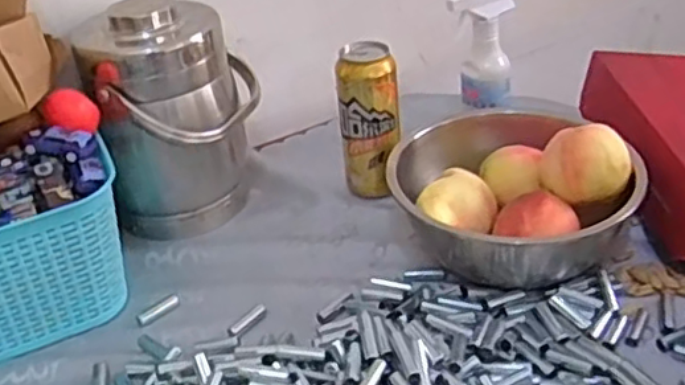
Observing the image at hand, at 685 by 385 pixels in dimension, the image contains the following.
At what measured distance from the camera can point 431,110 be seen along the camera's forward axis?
101.9cm

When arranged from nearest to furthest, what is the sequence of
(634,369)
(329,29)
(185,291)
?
(634,369) < (185,291) < (329,29)

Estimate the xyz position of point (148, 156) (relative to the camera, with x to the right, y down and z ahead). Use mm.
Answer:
(-200, -39, 801)

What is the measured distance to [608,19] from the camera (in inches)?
49.20

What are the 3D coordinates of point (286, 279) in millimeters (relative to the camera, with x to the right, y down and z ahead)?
(-53, 81, 744)

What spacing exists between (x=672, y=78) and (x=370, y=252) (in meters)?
0.382

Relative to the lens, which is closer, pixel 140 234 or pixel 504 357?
pixel 504 357

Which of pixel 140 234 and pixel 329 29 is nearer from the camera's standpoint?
pixel 140 234

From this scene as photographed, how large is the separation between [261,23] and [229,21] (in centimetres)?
3.9

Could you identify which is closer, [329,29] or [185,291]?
[185,291]

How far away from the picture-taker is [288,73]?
38.05 inches

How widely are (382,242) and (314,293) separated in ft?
0.345

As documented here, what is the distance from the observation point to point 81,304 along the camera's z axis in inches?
27.66

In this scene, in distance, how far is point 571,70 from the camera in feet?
4.089

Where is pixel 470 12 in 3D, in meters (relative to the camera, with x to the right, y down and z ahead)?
(0.147, -0.207, 0.857)

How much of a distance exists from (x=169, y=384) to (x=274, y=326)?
0.110 meters

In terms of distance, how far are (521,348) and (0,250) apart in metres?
0.433

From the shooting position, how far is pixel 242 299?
728 mm

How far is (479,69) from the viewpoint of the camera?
904 mm

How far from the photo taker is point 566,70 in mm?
1248

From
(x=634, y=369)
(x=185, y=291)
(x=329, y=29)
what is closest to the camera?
(x=634, y=369)

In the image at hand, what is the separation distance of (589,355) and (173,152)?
17.66 inches

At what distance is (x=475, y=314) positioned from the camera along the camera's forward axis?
25.89 inches
